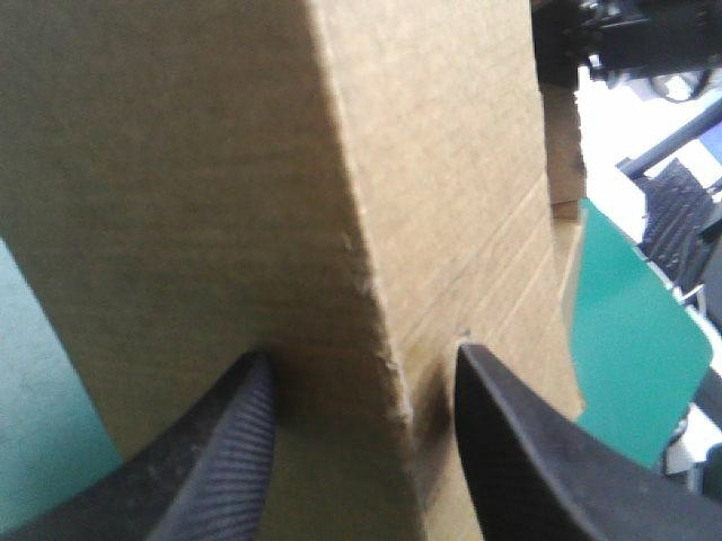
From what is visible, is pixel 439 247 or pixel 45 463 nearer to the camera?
pixel 439 247

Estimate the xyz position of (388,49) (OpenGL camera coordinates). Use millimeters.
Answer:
(6, 36, -105)

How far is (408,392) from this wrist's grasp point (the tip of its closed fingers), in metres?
0.014

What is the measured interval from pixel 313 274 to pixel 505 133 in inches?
3.89

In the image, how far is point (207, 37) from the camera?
3.75 inches

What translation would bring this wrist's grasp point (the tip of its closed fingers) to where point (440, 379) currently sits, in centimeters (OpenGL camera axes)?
(1.7, 0.1, -0.3)

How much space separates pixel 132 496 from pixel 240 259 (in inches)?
2.01

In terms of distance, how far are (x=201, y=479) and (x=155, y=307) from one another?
67 mm

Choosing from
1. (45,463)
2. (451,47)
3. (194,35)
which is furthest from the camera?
(45,463)

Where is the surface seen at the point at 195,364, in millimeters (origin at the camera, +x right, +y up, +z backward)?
(-38, -29, -133)

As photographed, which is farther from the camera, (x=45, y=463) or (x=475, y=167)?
(x=45, y=463)

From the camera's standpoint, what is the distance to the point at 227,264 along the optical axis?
114 mm

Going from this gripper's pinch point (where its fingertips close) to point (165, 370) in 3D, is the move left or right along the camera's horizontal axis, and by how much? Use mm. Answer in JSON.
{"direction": "left", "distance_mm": 50}

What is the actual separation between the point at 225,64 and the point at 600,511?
84 mm

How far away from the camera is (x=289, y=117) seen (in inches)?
3.65

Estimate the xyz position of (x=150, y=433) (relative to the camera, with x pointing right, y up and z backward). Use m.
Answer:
(-0.058, -0.053, -0.157)

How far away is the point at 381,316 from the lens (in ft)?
0.333

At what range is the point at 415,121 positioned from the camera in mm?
115

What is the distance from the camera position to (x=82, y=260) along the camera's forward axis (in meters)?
0.140

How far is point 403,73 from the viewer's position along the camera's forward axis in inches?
4.33

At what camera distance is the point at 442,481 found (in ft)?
0.407

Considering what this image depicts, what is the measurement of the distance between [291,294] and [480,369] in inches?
1.50

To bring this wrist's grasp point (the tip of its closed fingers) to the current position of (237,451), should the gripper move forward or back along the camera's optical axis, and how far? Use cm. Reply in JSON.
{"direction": "back", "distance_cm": 2.9}

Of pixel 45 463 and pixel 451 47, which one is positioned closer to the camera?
pixel 451 47

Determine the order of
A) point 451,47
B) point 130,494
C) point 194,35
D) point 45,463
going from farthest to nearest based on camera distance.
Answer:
point 45,463 > point 451,47 > point 194,35 > point 130,494

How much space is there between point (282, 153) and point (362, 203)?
0.016 m

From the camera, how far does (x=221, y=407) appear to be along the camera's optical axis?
0.300 feet
